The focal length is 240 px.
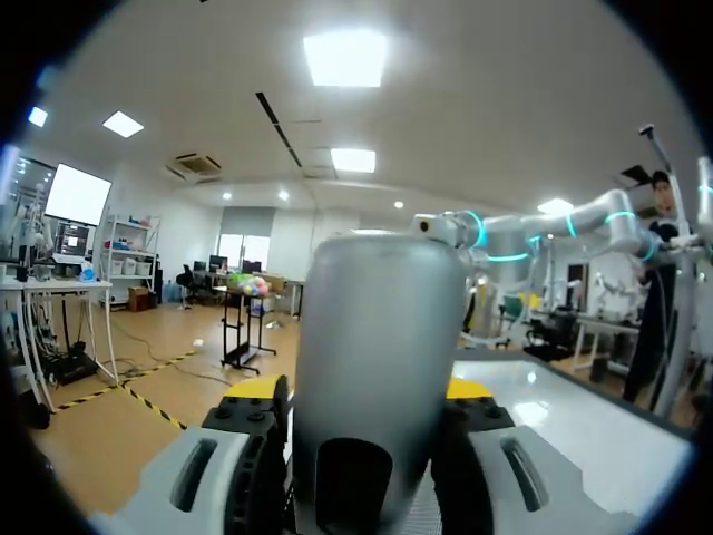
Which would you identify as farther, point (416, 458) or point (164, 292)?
point (164, 292)

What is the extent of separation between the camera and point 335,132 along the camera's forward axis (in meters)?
2.412

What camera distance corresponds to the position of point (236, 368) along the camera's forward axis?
1.898 meters

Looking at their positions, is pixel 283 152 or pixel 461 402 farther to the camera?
pixel 283 152

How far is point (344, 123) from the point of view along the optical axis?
7.274 feet

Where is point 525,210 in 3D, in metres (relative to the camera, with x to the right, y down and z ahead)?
(3.199, -1.291, 3.704)

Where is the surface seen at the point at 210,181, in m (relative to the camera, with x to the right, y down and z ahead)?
(-2.983, -1.858, 3.659)

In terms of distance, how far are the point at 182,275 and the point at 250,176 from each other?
7.399ft

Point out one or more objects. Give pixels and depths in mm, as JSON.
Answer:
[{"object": "probe", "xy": [374, 368], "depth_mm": 67}]

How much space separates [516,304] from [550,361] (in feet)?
2.432

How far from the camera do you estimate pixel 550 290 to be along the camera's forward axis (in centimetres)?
388.3

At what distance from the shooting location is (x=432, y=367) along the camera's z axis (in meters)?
0.070

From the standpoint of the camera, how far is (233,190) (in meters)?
4.017

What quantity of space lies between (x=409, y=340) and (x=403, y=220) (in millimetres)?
5289

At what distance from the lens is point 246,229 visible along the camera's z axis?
493.5cm

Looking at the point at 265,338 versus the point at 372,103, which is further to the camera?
the point at 265,338

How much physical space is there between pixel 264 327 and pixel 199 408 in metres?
2.626

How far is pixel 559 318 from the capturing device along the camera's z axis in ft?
7.532
